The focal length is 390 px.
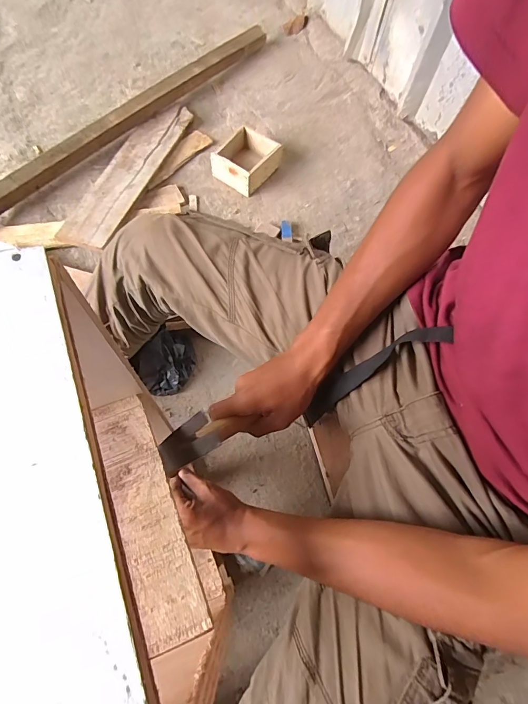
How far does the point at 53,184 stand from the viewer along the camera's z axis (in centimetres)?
94.2

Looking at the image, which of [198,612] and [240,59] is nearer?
[198,612]

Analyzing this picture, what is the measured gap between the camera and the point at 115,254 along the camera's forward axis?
0.55m

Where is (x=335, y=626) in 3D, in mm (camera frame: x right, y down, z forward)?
(66, 264, 369)

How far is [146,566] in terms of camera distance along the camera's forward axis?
0.29 metres

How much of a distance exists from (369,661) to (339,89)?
135.1 centimetres

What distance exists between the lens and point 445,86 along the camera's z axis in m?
0.97

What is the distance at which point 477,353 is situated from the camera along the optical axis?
0.30 meters

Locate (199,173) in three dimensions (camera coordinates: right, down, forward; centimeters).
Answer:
(-17.3, -45.9, 100.7)

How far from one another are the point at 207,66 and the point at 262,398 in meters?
1.12

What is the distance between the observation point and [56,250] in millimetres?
885

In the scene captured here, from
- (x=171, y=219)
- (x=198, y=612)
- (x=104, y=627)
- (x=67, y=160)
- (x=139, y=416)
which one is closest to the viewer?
(x=104, y=627)

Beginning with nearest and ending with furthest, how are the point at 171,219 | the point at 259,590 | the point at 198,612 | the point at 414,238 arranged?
the point at 198,612 → the point at 414,238 → the point at 171,219 → the point at 259,590

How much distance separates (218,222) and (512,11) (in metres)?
0.35

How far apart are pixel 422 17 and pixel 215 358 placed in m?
0.95

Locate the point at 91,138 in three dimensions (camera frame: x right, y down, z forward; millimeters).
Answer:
(-437, -532, 960)

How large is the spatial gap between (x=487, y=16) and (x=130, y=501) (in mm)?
429

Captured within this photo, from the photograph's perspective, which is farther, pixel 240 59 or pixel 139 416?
pixel 240 59

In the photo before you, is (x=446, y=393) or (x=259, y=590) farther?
(x=259, y=590)

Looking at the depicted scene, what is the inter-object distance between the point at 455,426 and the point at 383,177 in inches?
34.41

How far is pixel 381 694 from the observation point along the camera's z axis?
0.34m

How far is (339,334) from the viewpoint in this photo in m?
0.42

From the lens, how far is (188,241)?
51.1 cm
